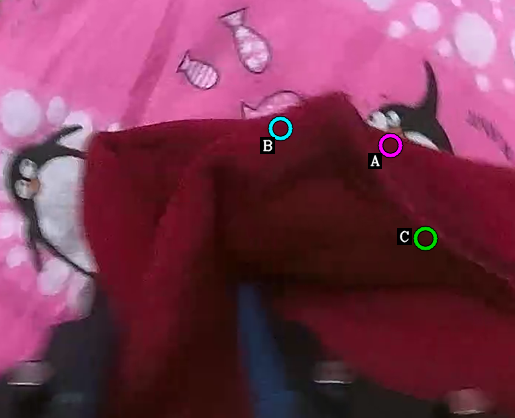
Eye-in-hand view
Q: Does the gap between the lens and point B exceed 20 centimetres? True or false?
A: False
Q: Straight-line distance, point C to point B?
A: Approx. 4.5 centimetres
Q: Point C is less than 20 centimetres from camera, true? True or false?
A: True
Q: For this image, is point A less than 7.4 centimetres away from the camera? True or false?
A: False
